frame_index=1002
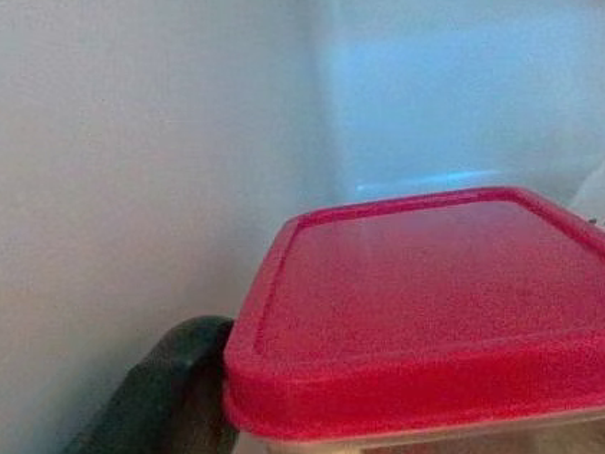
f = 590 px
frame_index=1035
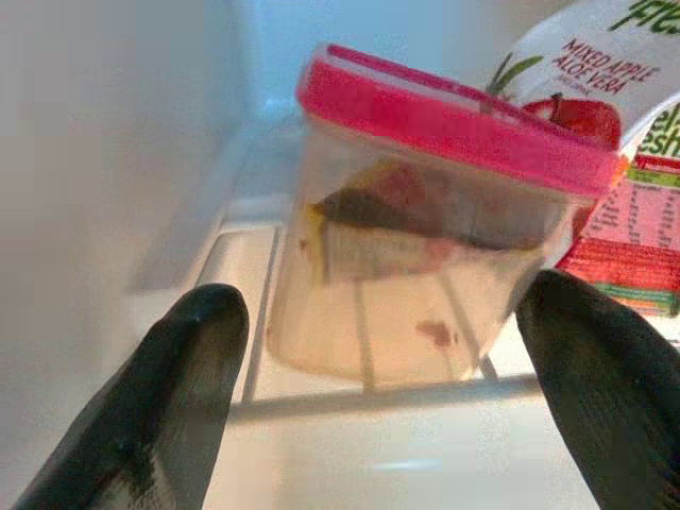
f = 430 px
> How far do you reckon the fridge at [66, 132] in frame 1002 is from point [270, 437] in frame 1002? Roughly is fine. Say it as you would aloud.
Forty-nine millimetres
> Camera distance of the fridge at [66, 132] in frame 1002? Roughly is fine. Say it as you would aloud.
Eighty-two millimetres
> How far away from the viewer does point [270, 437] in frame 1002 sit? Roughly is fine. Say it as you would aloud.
Sixty-seven millimetres
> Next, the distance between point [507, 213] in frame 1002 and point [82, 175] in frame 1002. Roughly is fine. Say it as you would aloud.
Eighty millimetres
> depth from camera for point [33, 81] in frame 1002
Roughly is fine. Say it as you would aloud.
Seventy-eight millimetres
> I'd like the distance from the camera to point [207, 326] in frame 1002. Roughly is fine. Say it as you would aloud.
Eighty-four millimetres
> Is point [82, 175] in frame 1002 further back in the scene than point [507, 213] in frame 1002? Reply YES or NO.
NO
